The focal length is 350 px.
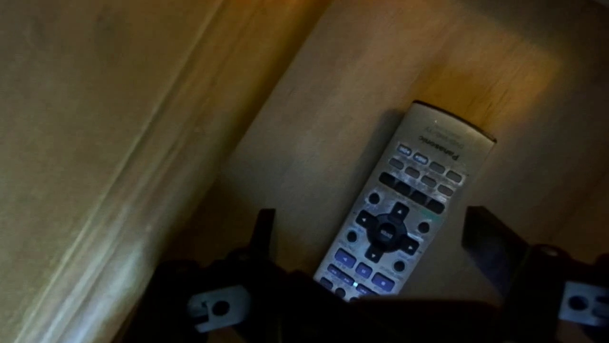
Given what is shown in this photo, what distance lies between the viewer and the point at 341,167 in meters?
0.234

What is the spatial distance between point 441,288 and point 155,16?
0.212m

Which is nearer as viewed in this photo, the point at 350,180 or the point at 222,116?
the point at 222,116

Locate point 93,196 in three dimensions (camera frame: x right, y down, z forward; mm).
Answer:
(-56, 6, 92)

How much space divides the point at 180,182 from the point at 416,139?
5.62 inches

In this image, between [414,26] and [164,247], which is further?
[414,26]

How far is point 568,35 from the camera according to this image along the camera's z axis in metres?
0.203

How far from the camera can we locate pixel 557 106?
20.4cm

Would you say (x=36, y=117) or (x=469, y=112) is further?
(x=469, y=112)

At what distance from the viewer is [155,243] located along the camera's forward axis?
10.1 centimetres

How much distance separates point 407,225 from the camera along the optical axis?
0.203 m

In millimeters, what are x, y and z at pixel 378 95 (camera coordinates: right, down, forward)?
(47, -51, 228)

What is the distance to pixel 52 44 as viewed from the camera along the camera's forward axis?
9.6 cm

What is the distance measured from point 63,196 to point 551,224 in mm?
238

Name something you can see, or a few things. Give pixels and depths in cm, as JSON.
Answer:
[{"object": "drawer wall", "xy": [191, 137], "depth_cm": 9.3}, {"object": "grey Panasonic remote control", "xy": [395, 214], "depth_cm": 20.4}]

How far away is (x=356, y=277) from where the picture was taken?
8.33 inches

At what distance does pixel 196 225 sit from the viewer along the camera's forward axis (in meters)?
0.261

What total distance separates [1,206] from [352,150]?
7.05 inches
